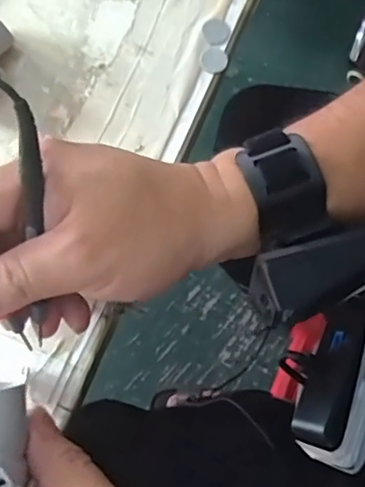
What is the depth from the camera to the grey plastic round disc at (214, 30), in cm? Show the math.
Edge pixels: (201, 31), (231, 31)
True size parallel to the image plane ≈ 2.0 cm
Size in the image = 231 - 201 = 30 px
Focal length ≈ 550 px
Depth = focal length * true size / size in the image = 550 * 2.0 / 30 = 36.7 cm
